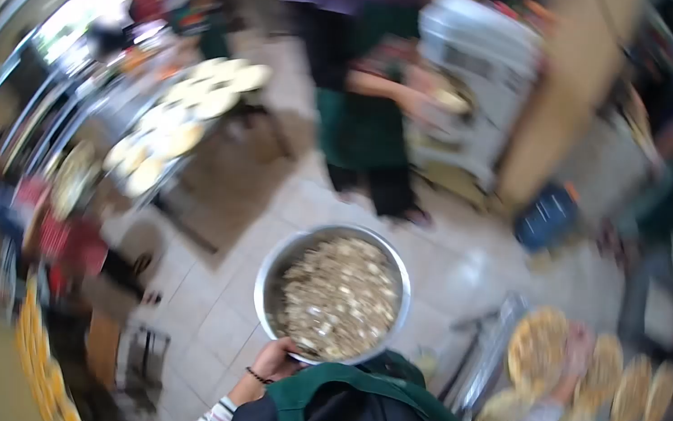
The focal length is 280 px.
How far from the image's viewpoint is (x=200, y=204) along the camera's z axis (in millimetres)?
1631

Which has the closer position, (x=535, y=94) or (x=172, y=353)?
(x=535, y=94)

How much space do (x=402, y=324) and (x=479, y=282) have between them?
1.088 meters

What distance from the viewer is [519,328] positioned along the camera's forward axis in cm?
48.9

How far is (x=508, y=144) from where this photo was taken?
1.061 m

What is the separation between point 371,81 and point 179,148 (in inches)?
33.81

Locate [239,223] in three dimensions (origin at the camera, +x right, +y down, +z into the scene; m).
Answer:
(-0.566, 0.073, 1.554)

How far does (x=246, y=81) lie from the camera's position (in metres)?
1.202

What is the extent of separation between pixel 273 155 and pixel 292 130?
0.182m

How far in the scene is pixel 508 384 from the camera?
442 millimetres

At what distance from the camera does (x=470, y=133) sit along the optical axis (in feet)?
3.914

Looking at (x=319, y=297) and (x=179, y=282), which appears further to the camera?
(x=179, y=282)

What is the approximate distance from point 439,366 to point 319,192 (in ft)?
3.703

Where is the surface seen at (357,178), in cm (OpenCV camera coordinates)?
(9.7, -14.9, 128.2)

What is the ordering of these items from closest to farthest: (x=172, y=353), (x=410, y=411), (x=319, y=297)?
(x=410, y=411) → (x=319, y=297) → (x=172, y=353)

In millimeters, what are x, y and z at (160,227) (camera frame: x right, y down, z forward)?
(-1231, 115, 1658)

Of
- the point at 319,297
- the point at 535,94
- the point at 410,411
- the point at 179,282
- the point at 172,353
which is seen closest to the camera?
the point at 410,411

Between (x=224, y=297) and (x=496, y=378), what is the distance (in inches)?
53.47

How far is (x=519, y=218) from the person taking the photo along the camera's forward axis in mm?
1196

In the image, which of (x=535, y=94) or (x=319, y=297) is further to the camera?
(x=535, y=94)

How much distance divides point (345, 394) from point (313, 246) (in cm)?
33.3

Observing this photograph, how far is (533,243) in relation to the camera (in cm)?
114.3

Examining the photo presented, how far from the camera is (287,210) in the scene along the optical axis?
1558 millimetres
